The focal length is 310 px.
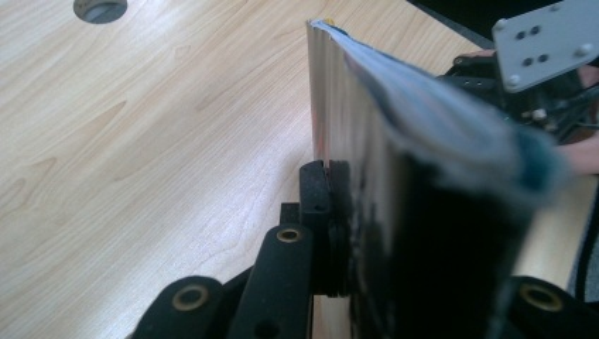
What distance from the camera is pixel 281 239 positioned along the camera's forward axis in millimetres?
75

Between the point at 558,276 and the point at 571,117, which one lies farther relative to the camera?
the point at 558,276

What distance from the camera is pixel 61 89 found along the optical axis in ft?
0.89

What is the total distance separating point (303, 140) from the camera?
28.6 cm

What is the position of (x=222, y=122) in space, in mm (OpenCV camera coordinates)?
(-71, -44, 281)

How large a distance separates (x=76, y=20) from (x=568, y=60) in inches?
15.87

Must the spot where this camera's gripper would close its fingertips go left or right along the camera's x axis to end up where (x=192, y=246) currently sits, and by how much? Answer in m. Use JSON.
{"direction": "left", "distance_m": 0.093}

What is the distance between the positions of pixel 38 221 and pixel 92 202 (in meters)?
0.04

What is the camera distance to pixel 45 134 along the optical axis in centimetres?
25.3

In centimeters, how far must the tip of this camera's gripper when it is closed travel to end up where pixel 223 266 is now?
15.5

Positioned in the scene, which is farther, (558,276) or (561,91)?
(558,276)

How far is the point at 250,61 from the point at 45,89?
18.3 centimetres

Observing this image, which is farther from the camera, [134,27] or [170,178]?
[134,27]

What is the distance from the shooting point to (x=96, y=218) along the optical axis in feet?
0.77

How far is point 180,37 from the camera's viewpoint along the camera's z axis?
30.9 cm

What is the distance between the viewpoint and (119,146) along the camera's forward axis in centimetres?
25.9

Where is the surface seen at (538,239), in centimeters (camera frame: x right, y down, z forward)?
(22.8, 6.7, 29.0)

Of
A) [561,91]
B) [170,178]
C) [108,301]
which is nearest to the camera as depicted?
[561,91]

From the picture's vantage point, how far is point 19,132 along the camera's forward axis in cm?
25.1

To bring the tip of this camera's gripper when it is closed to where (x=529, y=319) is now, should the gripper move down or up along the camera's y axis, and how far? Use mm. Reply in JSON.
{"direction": "down", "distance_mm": 19}

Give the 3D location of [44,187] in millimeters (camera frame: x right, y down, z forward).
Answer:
(-201, 14, 238)

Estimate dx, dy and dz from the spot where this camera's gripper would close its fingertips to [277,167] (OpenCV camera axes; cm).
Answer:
(-3.0, -1.0, 15.9)

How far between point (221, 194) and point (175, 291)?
200mm

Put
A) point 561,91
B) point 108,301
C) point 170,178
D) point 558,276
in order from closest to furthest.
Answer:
point 561,91, point 108,301, point 170,178, point 558,276

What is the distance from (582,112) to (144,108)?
12.99 inches

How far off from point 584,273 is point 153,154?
0.41 metres

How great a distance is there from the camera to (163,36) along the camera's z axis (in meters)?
0.31
